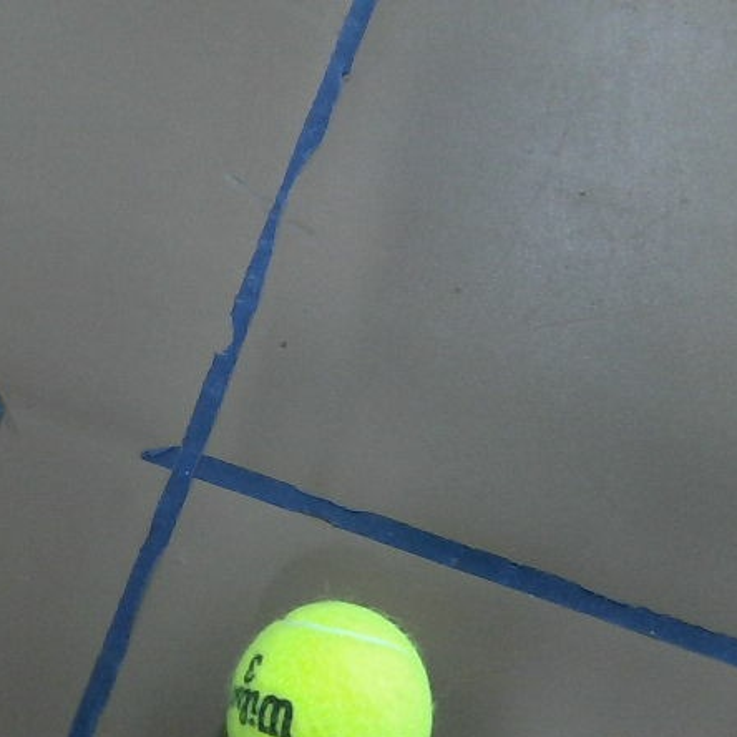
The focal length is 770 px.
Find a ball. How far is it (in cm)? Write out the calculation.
Position in the image: (332, 704)
Edge pixels: (231, 698), (430, 698)
Size in pixels = 430 - 231 = 199 px
Real size ≈ 6.4 cm
Distance = focal length * real size / size in pixels = 770 * 6.4 / 199 = 24.8 cm
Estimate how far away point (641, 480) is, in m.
0.298
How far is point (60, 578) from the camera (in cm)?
30.5
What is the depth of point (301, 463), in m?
0.306
